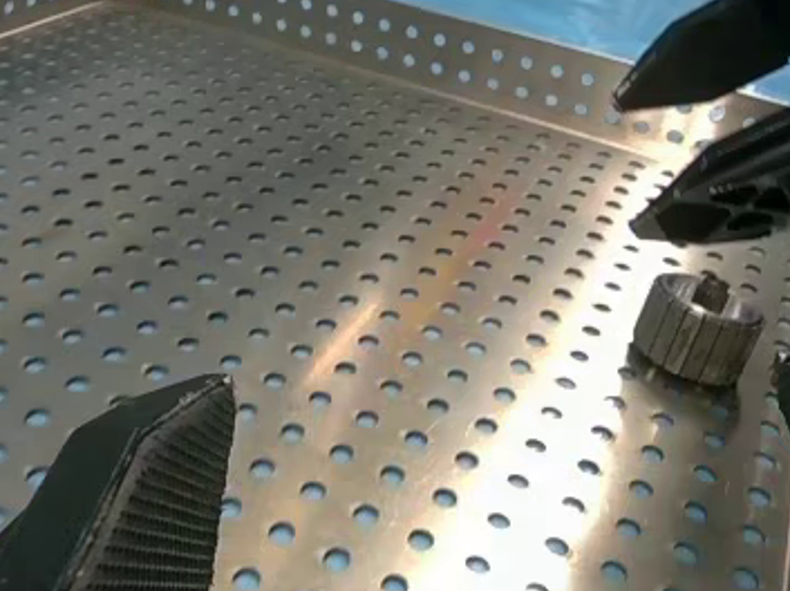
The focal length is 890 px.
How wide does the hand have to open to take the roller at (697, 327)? About 1.3 inches.
